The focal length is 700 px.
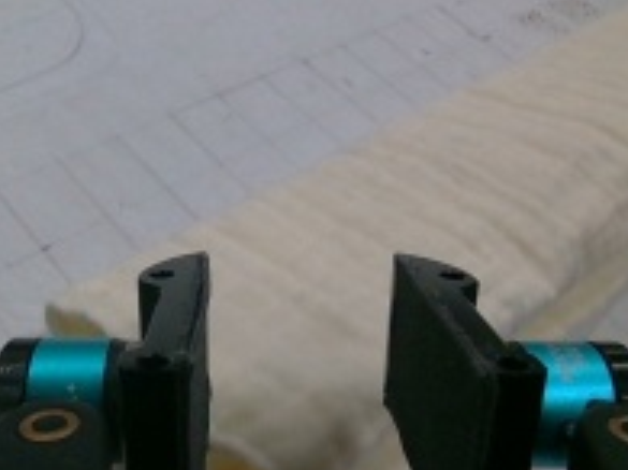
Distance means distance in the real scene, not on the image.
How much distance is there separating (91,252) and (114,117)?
0.052 metres

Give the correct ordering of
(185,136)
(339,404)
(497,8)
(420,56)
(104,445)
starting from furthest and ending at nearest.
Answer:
1. (497,8)
2. (420,56)
3. (185,136)
4. (339,404)
5. (104,445)

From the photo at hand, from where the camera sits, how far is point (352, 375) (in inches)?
5.18

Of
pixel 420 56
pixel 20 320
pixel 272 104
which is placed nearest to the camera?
pixel 20 320

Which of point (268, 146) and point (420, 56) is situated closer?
point (268, 146)

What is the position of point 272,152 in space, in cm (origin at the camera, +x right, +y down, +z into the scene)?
(-1.3, -2.5, 21.4)

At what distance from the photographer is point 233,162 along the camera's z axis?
207mm

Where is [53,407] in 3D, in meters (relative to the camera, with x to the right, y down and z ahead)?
(-0.026, 0.017, 0.067)

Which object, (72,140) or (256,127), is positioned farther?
(256,127)

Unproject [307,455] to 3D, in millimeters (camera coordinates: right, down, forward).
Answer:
(-1, 36, 113)

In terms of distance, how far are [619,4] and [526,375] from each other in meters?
0.322

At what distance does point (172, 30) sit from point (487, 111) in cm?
10.9

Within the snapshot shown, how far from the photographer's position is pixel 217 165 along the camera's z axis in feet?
0.669

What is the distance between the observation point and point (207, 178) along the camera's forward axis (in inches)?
7.86

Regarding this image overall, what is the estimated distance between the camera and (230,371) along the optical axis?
0.405ft

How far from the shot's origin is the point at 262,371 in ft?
0.411

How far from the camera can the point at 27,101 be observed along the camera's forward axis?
0.199 metres

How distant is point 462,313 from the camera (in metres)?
0.086

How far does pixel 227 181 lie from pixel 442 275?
114 mm

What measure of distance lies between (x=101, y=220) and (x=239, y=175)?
0.044 metres

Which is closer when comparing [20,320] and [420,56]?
[20,320]

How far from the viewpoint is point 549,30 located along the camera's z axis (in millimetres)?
313
